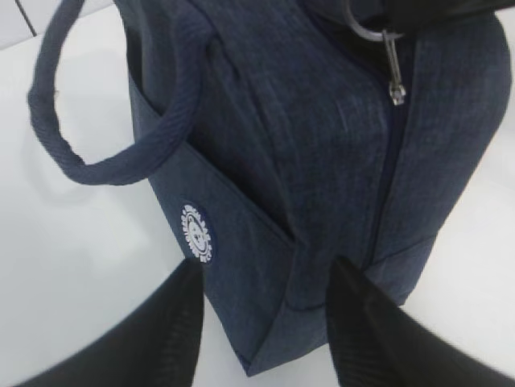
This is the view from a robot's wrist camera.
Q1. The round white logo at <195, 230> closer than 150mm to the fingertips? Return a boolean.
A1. true

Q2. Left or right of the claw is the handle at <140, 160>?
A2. left

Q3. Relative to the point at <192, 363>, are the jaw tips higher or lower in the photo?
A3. higher

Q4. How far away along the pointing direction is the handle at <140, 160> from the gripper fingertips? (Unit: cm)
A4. 6.2cm

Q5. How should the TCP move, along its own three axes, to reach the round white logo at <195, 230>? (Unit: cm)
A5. left by 3.8cm, down by 3.4cm, forward by 9.7cm

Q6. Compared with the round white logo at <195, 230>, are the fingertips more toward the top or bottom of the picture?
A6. bottom

